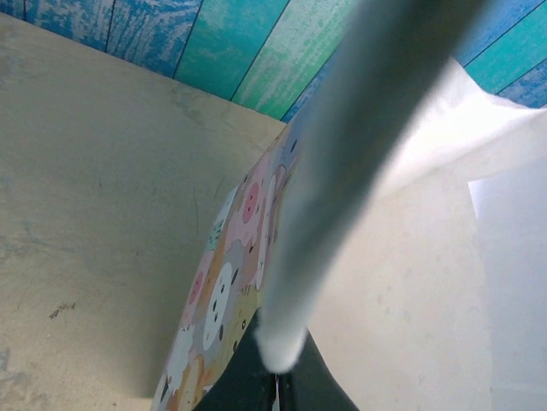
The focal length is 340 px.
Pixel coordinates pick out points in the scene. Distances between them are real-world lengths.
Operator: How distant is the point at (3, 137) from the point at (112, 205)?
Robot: I'd say 12.5 cm.
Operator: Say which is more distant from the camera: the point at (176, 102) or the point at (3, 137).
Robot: That's the point at (176, 102).
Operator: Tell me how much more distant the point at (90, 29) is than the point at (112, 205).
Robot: Estimated 7.5 cm.
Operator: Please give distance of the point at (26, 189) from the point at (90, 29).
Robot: 24.4 cm or so.
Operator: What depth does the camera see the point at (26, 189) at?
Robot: The point at (26, 189) sits about 33.9 cm away.
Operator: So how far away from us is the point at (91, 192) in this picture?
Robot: Approximately 37.0 cm.
